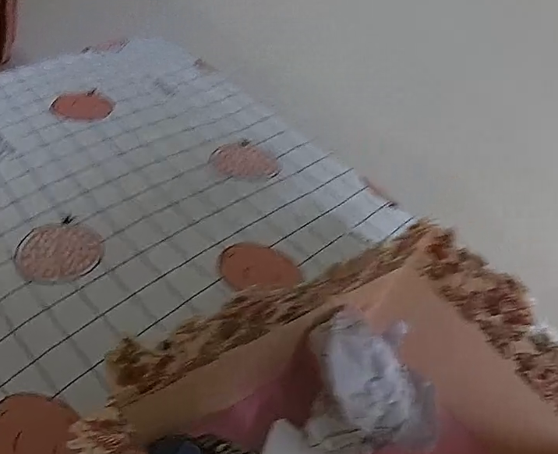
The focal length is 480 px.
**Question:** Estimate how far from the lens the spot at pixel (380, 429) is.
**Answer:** ~0.243 m.

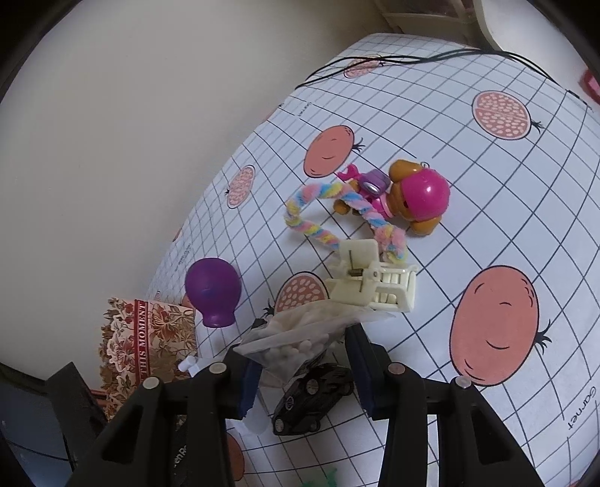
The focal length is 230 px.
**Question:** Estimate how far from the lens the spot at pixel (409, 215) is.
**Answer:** ~0.130 m.

